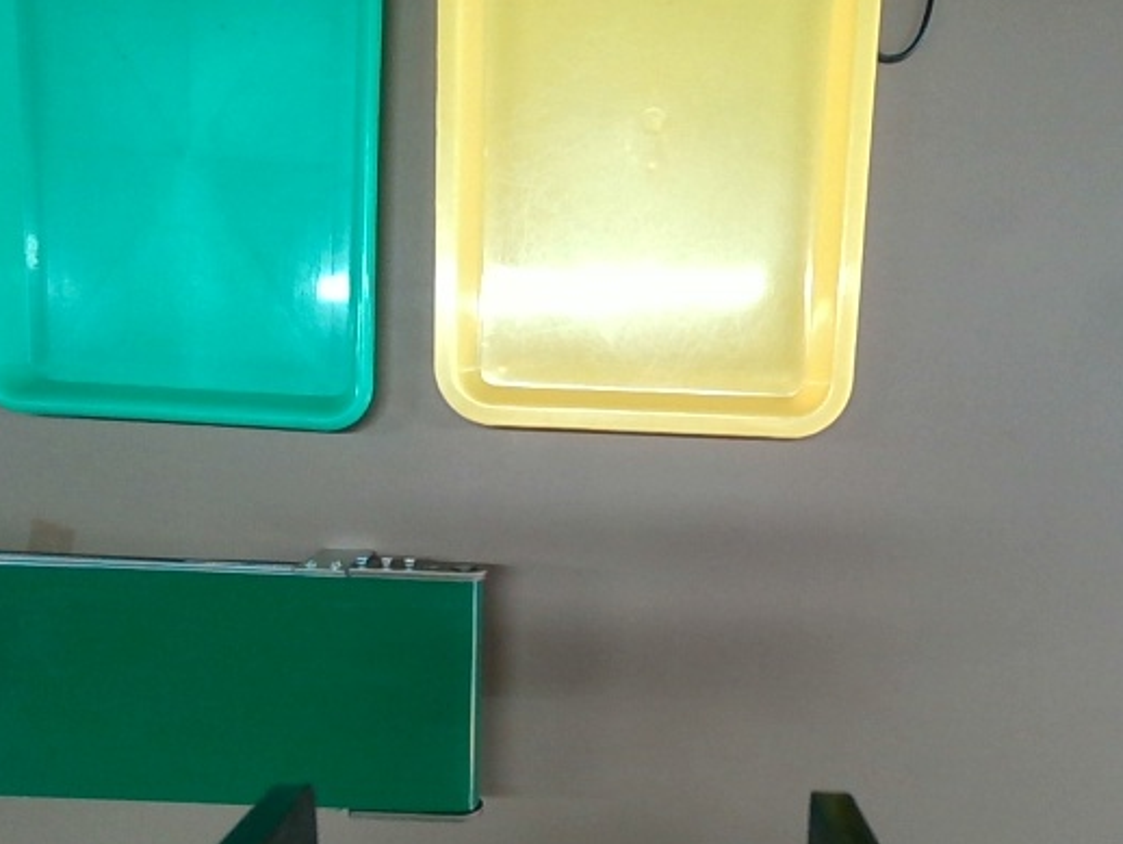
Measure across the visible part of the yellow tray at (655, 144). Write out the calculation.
Real size ≈ 26.3 cm
Edge pixels: (439, 205), (864, 210)
Apparent size = √((864 - 439)² + (210 - 205)²) = 425 px
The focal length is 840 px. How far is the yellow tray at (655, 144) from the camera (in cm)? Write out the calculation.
Distance = focal length · real size / apparent size = 840 · 26.3 / 425 = 52.0 cm
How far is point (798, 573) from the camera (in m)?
0.574
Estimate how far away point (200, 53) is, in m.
0.523
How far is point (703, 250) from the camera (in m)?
0.543
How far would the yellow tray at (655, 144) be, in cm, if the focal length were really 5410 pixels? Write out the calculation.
Distance = focal length · real size / apparent size = 5410 · 26.3 / 425 = 334.8 cm
